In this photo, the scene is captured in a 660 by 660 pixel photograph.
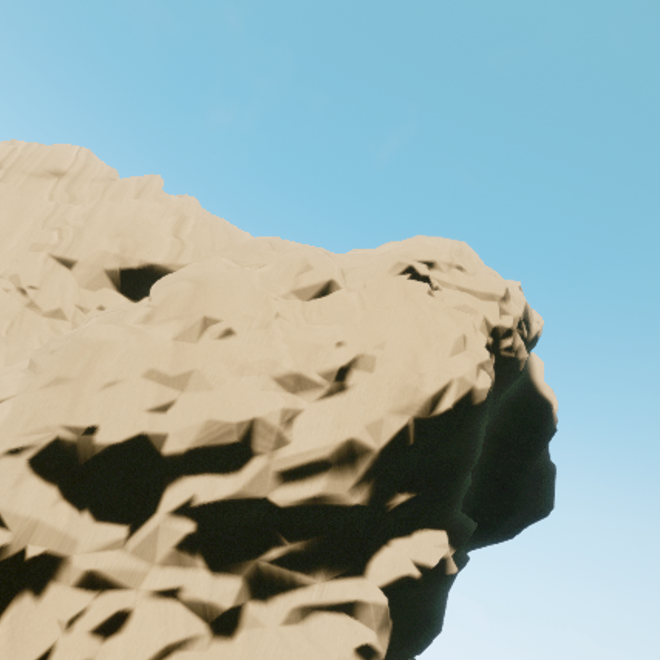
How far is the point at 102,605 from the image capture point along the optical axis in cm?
1058

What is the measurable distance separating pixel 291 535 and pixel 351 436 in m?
2.61

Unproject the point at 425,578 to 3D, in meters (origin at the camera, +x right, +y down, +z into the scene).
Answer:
(2.17, 5.76, 12.78)

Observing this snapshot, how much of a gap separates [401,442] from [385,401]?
107 centimetres

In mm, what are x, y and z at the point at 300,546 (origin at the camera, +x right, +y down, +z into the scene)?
(-735, 4864, 11968)

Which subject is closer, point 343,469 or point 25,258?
point 343,469

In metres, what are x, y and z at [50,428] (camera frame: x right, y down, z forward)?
(-6.28, 2.20, 10.81)

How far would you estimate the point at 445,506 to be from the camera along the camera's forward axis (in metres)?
13.4

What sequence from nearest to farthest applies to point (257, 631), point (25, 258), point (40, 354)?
point (257, 631) < point (40, 354) < point (25, 258)

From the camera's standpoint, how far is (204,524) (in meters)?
11.5

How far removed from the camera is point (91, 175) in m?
27.5

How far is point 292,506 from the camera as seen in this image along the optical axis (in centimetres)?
1188

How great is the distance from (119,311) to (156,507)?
5.72m

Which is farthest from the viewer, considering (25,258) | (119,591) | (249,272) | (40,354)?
(25,258)

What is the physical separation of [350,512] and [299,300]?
5919 millimetres

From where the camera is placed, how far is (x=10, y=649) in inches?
379

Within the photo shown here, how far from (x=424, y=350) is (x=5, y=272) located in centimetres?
1602

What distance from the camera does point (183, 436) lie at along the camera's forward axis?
1149 centimetres

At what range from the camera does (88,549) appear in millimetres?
10768

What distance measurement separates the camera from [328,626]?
1182 centimetres

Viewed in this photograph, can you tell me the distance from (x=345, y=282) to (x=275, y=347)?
461 centimetres

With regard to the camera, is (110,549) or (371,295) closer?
(110,549)

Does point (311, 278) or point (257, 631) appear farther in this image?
point (311, 278)
